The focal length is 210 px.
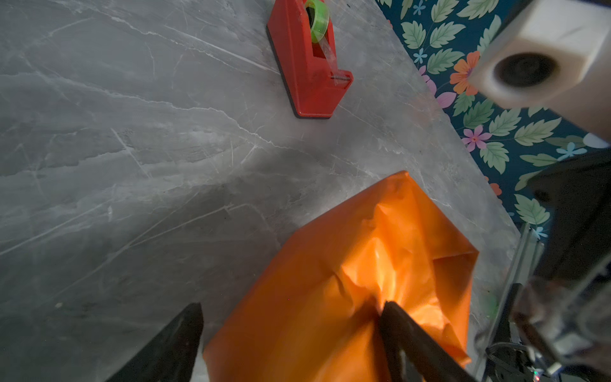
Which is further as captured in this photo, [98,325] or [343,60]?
[343,60]

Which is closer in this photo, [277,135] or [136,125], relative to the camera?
[136,125]

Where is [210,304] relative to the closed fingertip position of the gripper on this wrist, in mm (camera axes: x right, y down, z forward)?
(-68, 34, 75)

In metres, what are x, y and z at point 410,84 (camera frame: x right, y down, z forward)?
(0.247, -0.215, 0.458)

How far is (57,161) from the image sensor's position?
0.516ft

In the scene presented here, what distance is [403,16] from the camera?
1.972ft

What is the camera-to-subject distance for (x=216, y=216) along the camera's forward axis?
0.636ft

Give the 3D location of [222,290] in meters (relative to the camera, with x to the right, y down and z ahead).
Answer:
(-0.061, 0.077, 0.177)

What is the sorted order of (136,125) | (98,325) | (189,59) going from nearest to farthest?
(98,325)
(136,125)
(189,59)

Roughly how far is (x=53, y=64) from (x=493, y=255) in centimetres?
68.6

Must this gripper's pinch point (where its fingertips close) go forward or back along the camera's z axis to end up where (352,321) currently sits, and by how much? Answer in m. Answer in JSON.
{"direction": "back", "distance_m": 0.017}

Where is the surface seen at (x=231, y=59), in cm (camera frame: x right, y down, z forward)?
(-7.8, -15.1, 26.0)

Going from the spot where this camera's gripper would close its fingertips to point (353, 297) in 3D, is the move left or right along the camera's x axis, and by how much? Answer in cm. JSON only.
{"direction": "right", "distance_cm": 2.2}

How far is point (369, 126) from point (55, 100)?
1.167 feet

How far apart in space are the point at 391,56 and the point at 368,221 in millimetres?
499

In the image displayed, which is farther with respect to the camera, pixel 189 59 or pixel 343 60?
pixel 343 60

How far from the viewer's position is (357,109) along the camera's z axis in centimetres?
34.3

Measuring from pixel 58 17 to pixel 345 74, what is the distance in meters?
0.274

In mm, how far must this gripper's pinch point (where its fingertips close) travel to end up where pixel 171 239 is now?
128

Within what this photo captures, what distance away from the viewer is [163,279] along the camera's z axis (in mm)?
163

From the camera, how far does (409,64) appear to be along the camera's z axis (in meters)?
0.487

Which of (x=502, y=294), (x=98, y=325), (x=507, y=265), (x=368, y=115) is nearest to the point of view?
(x=98, y=325)

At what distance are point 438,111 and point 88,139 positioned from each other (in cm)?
59.2

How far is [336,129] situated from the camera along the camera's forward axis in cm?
30.4

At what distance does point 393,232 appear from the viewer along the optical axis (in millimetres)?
101

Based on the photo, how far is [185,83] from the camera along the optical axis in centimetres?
22.3

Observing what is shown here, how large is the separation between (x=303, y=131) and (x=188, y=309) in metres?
0.226
